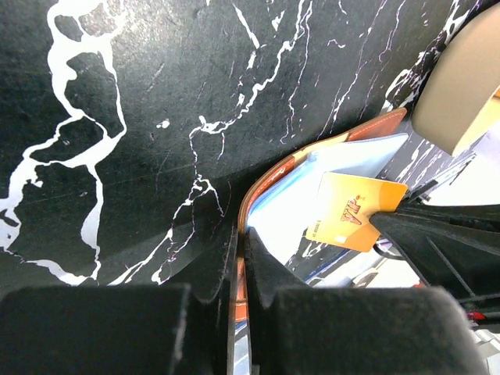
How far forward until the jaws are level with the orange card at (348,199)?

2.0 inches.

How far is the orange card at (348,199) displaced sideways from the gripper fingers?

2.9 inches right.

